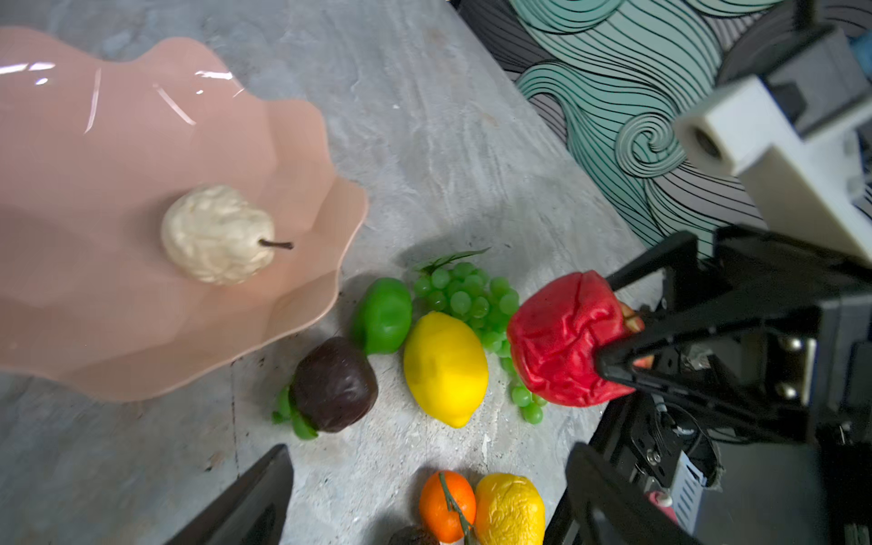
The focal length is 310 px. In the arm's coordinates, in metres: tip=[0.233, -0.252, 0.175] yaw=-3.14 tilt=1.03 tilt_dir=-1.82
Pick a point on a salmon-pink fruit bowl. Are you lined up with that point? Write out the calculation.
Salmon-pink fruit bowl: at (116, 135)
Going straight down, the gripper lands at: (338, 462)
Offset right in the picture ≈ -0.199 m
Offset up in the picture ≈ 0.203 m
Picture right, in the arm's axes = (cos(yaw), sin(yaw)) = (cos(-3.14), sin(-3.14)) = (-1.000, -0.002)
Picture up, in the arm's axes = (-sin(yaw), cos(yaw)) = (0.002, -1.000)
Move = offset right × picture right + offset up × picture up = -0.199 × (-1.000, -0.002) + 0.203 × (0.002, -1.000) = (0.199, -0.203) m
Goal = tip + move = (0.233, -0.252) + (0.199, -0.203) = (0.432, -0.455) m
Length of the move = √(0.199² + (-0.203)²) = 0.284 m
Lined up (within 0.02 m)? 0.284 ≥ 0.02, so no
